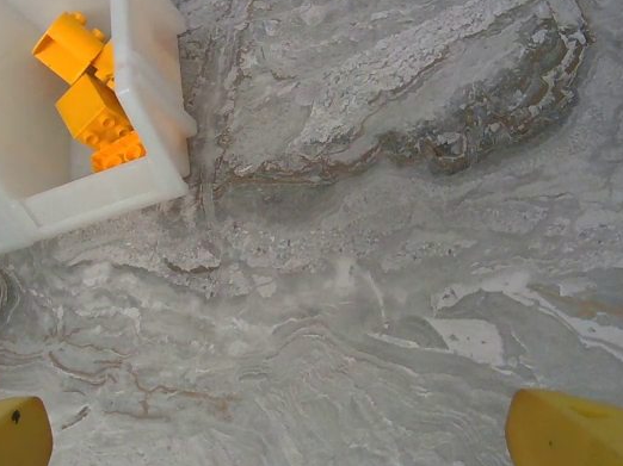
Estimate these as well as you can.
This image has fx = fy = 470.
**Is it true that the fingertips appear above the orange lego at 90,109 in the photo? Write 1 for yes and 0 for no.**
0.

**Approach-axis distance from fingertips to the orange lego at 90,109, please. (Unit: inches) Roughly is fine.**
Roughly 10in.

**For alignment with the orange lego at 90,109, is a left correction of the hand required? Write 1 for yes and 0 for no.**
1

